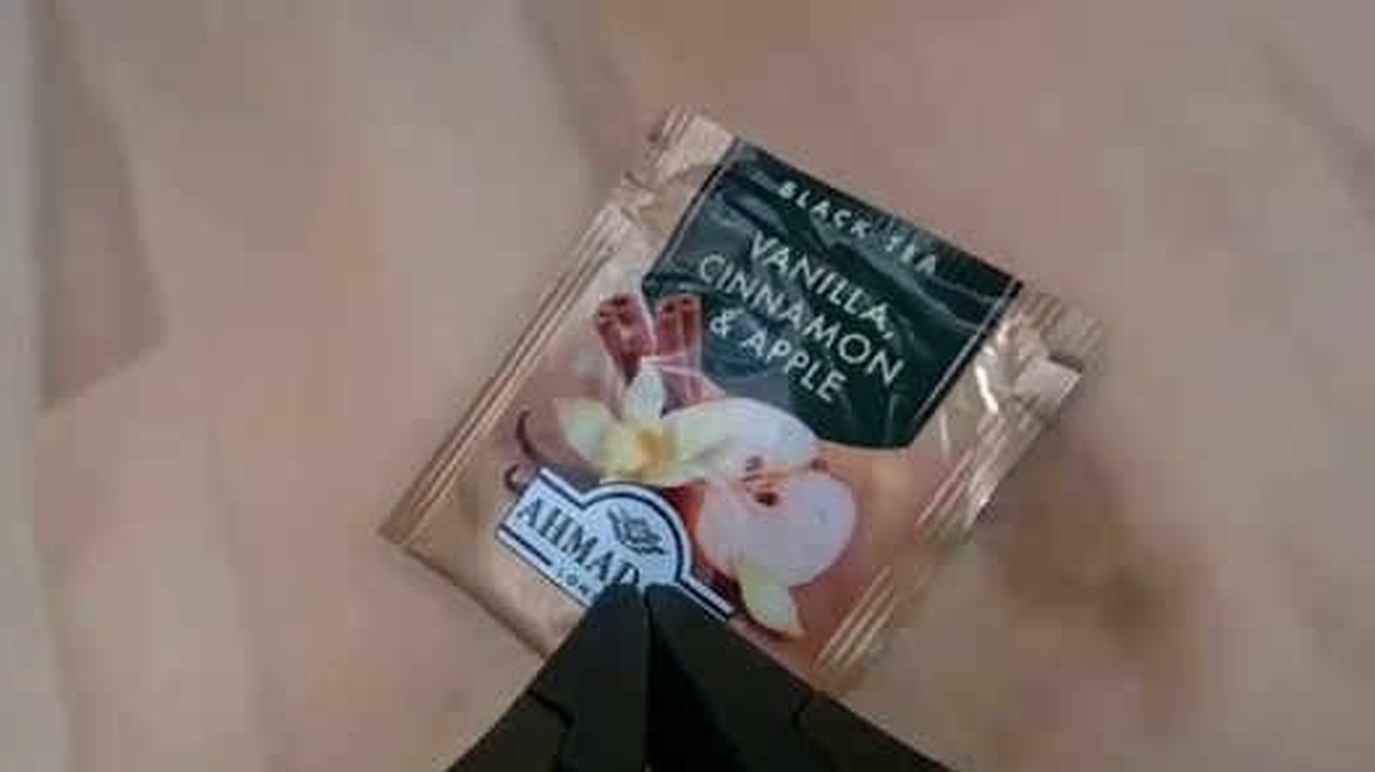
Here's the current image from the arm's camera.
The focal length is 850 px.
**Considering the gripper fingers open to 2 cm, is the dark label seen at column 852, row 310 too wide to fit between them?
(1) No
(2) Yes**
(2)

**Looking through the camera, how would the shiny tea bag seen at column 776, row 391 have to move, left/right, up/down and forward/back, to end up at the dark label seen at column 852, row 310? [centimetres]**
right: 1 cm, up: 1 cm, back: 0 cm

